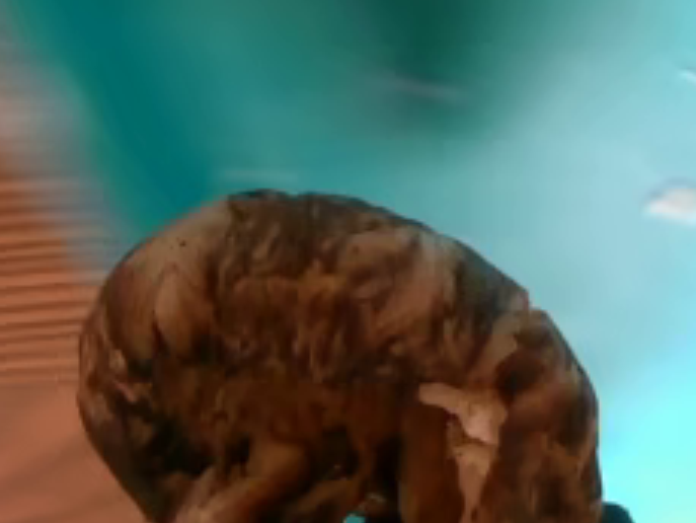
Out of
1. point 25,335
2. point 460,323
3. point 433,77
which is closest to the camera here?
point 460,323

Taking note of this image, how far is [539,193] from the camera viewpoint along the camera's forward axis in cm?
13.1

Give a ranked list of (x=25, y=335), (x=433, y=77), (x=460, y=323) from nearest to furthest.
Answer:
(x=460, y=323)
(x=433, y=77)
(x=25, y=335)

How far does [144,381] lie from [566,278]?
75mm

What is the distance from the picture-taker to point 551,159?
0.418 feet

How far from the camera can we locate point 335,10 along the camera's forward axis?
0.391ft

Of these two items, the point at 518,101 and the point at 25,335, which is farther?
the point at 25,335

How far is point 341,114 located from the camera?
12.8 centimetres

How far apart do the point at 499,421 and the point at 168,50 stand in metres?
0.07

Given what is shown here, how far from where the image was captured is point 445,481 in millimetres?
75

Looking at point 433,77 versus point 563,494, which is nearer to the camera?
point 563,494

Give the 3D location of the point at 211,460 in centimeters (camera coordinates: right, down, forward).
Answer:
(-1.0, 1.6, 8.2)

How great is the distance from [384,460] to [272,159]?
6.5cm

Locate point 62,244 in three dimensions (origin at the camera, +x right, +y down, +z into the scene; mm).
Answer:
(-41, -3, 152)

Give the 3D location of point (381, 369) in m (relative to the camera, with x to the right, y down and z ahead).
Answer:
(0.003, 0.008, 0.075)

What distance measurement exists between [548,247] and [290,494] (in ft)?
0.22

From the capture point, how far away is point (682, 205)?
0.13 metres

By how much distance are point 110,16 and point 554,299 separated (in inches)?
2.79

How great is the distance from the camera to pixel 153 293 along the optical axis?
80 mm

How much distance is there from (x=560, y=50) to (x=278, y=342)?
2.37 inches

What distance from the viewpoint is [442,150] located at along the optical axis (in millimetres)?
129

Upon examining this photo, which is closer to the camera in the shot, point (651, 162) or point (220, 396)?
point (220, 396)

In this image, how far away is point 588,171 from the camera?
0.420ft
